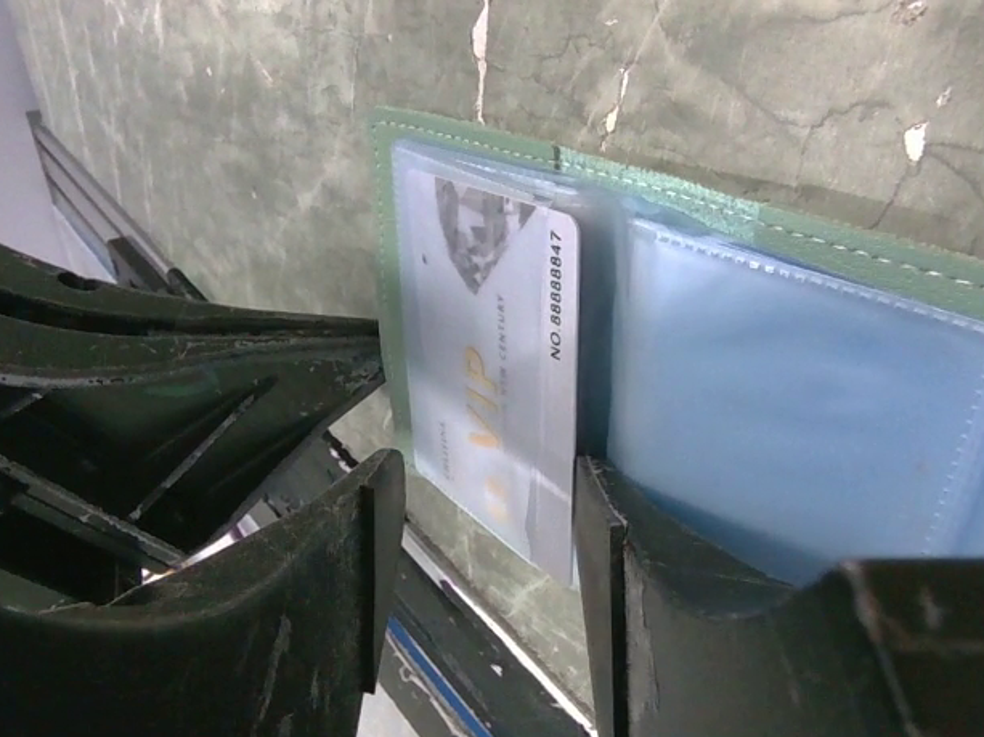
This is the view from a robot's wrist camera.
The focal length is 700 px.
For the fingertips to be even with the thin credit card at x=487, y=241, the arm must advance 2.6 cm.
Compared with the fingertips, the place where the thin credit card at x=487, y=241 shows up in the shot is higher.
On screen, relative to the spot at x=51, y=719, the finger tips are higher.
